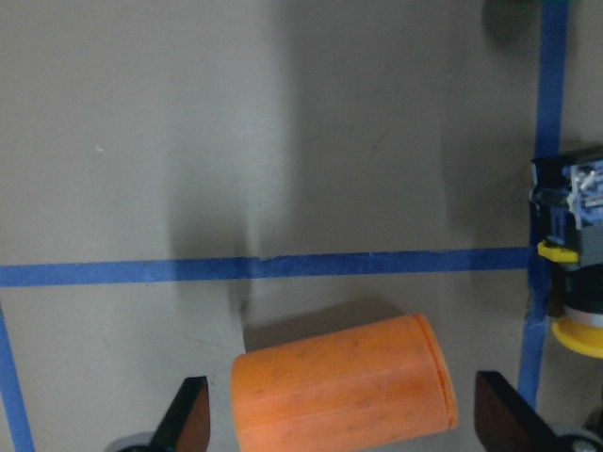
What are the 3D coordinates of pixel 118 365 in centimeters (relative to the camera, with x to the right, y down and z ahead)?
(-8.5, 6.3, 19.9)

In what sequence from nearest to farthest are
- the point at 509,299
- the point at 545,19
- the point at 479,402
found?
the point at 479,402, the point at 545,19, the point at 509,299

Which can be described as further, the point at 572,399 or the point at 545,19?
the point at 572,399

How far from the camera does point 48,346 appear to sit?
19.6 centimetres

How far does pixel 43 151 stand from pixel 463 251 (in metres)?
0.18

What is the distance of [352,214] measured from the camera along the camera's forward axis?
0.18 metres

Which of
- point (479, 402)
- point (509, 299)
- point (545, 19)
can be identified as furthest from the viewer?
point (509, 299)

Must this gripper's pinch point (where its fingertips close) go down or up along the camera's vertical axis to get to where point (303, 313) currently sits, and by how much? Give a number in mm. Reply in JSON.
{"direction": "up", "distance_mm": 20}

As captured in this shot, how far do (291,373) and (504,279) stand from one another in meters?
0.10

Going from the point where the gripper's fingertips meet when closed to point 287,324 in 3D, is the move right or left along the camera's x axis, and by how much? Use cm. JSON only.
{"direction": "left", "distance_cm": 2.0}

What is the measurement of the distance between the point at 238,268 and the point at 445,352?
10.1cm

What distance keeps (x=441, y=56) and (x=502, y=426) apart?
13.1 cm

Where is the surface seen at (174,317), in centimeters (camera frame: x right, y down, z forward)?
(-5.7, 4.0, 19.4)

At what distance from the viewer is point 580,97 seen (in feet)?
0.57

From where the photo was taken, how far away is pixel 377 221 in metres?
0.18

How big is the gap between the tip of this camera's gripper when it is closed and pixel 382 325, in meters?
0.03

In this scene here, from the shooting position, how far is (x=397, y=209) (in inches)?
7.20

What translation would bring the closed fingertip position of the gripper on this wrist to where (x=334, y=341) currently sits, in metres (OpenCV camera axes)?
(-0.001, -0.012, 0.013)

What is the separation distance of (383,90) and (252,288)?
99 mm

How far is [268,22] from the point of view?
0.17 metres

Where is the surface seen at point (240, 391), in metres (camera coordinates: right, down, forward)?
(-0.024, 0.062, 0.164)

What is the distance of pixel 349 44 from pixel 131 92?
0.09 metres

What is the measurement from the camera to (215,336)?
0.644ft

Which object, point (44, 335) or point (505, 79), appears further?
point (44, 335)

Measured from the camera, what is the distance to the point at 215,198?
181mm

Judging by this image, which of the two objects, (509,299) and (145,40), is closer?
(145,40)

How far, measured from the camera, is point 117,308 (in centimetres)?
19.2
